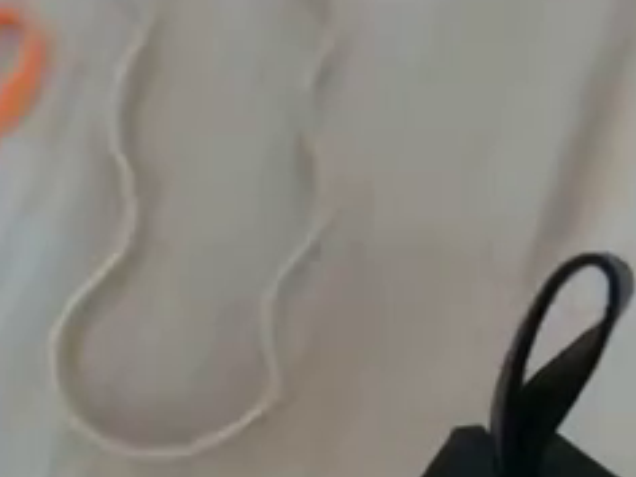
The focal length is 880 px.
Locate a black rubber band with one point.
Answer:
(572, 330)

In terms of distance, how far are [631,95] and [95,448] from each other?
16.6 centimetres

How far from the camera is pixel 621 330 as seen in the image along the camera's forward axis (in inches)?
8.84

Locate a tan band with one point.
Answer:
[200,160]

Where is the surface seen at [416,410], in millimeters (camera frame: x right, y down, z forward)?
(25, 44, 217)

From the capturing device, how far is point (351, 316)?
219 millimetres

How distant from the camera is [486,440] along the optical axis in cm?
10.0

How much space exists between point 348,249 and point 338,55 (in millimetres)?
50

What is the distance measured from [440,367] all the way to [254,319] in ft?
0.158

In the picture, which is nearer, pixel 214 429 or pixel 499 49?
pixel 214 429

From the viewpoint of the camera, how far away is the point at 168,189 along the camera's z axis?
0.722 ft

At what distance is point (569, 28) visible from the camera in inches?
9.27

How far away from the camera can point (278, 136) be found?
0.736ft

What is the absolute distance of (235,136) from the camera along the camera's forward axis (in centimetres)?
22.3

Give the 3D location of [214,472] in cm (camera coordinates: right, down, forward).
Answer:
(-2.5, 5.7, 21.1)

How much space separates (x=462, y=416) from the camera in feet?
0.714

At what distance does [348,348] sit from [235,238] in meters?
0.039
